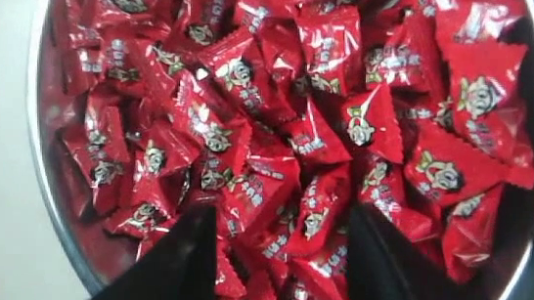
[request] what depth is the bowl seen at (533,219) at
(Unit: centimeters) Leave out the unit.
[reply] 13.6
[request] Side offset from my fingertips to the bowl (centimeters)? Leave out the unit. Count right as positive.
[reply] +7.0
